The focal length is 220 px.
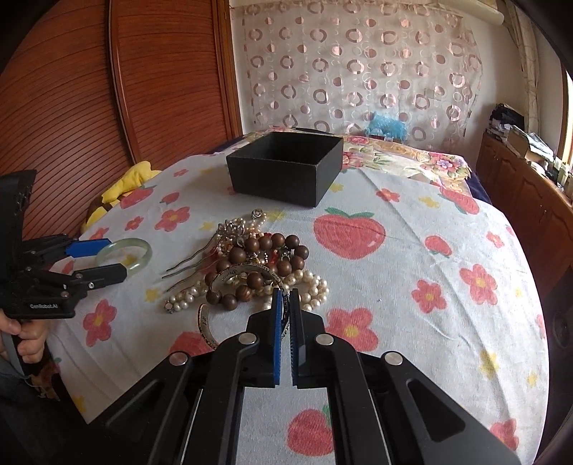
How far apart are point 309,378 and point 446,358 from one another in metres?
0.134

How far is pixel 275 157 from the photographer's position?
0.371 m

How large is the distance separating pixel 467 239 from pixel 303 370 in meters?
0.266

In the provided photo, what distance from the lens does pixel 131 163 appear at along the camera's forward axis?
761 mm

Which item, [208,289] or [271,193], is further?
[271,193]

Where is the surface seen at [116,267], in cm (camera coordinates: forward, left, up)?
(15.1, 14.9, -2.3)

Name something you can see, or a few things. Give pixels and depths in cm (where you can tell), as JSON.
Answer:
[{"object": "silver engraved cuff bracelet", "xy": [247, 273]}, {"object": "open black box", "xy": [287, 172], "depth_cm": 24.8}, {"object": "wooden wardrobe", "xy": [107, 89]}]

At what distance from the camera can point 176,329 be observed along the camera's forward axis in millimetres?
156

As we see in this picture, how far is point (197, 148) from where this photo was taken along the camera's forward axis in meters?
1.094

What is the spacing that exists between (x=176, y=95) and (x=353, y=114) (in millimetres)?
1576

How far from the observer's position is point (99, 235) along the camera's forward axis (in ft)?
0.878

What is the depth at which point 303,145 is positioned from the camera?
339 millimetres

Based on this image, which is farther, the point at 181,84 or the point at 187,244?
the point at 181,84

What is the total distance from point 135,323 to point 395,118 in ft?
7.277

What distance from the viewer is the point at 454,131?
137.1cm

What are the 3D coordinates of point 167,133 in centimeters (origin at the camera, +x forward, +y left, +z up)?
(86.8, 57.6, 52.3)

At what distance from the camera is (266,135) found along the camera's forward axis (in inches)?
13.40

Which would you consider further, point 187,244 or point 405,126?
point 405,126
